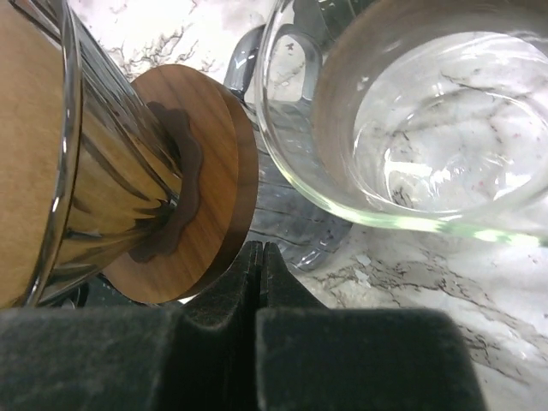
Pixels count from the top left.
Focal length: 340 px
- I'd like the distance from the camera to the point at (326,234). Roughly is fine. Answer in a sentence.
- The point at (326,234) is at a depth of 18 cm.
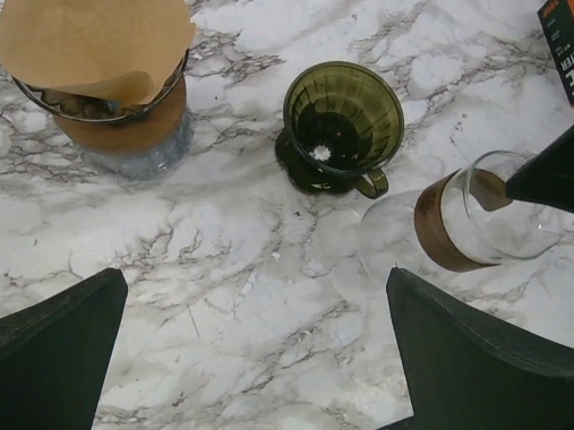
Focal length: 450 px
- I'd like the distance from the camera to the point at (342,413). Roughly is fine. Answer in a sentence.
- The point at (342,413) is at a depth of 40 cm.
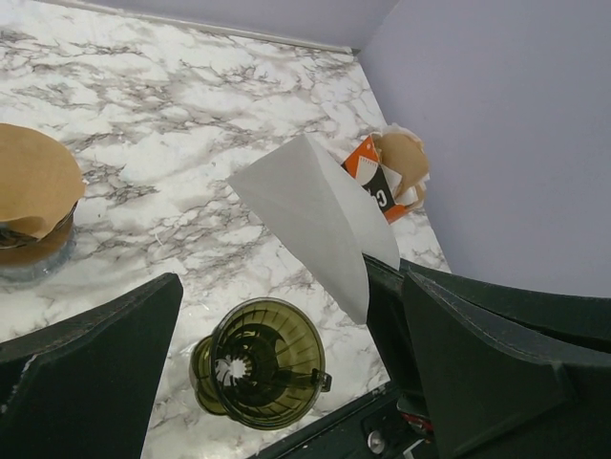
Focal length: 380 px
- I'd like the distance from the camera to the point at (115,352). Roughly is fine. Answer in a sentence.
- The point at (115,352) is at a depth of 10 cm.
